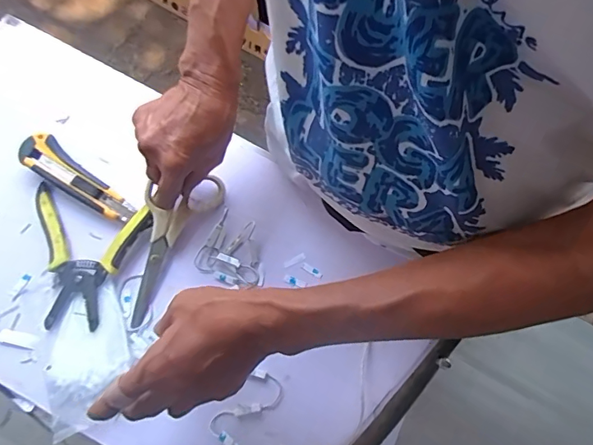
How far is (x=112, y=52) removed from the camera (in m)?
1.546

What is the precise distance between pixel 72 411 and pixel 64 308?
0.101 meters

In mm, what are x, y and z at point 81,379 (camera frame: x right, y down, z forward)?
(-206, 153, 498)

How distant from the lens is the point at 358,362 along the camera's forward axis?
1.530ft

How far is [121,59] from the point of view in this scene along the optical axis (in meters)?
1.543

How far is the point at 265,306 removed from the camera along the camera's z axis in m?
0.335

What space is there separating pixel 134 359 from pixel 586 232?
439mm

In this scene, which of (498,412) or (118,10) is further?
(118,10)

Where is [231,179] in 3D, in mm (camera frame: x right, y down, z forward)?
(-69, -51, 530)

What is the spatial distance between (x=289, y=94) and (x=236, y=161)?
21.0cm

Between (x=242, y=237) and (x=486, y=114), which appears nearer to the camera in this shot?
(x=486, y=114)

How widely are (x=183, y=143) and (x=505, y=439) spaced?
43.0 cm

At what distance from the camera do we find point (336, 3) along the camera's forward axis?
0.227 metres

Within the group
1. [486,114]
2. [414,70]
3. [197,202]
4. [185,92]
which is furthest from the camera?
[197,202]

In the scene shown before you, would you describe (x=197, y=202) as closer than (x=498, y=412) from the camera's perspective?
No

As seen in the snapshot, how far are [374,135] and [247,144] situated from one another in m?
0.264

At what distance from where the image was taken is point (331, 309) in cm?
31.7

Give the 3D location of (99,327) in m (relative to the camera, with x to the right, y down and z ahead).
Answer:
(-0.196, 0.105, 0.510)

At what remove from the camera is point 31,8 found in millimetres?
1676

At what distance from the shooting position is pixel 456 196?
27.8cm

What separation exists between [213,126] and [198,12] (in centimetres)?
10.2

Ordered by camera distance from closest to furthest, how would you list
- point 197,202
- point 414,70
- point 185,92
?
point 414,70, point 185,92, point 197,202

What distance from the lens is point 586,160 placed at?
27.0cm
